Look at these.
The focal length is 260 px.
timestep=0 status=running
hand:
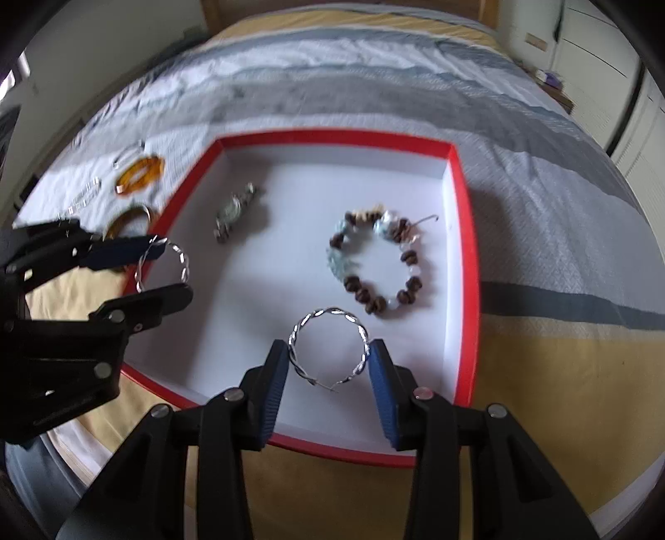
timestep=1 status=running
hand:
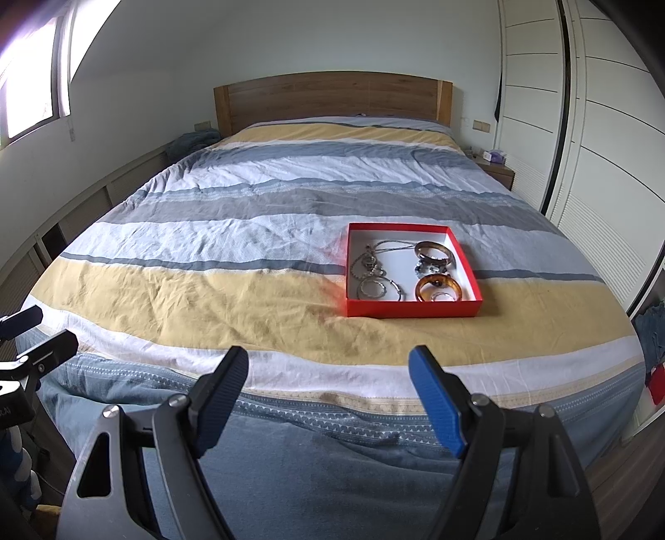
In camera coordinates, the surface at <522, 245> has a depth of 481 mm.
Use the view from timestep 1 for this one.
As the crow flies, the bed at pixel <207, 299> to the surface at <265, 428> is 245 mm.
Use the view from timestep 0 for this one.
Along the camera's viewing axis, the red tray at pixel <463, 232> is 128 mm out.
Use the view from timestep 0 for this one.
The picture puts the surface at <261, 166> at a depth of 214 mm.
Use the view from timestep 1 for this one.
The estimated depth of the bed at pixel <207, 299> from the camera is 378 mm.
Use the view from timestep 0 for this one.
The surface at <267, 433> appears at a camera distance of 68 mm.
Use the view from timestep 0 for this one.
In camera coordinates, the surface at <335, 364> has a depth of 138 mm.
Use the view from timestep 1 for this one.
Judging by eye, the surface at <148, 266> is 452 mm from the camera.
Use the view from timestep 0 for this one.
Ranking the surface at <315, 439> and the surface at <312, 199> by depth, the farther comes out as the surface at <312, 199>.
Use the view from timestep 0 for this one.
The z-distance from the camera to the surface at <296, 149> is 195 mm.
